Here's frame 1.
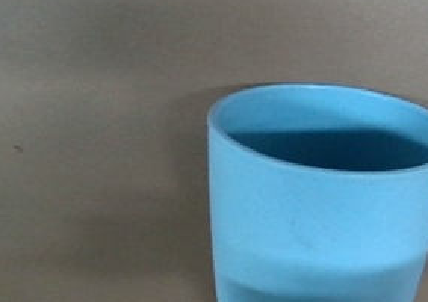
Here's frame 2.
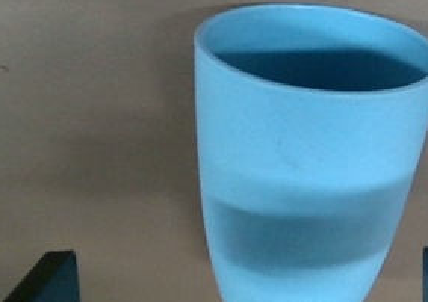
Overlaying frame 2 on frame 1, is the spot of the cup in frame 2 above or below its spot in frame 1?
above
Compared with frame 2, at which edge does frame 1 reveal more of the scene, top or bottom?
top
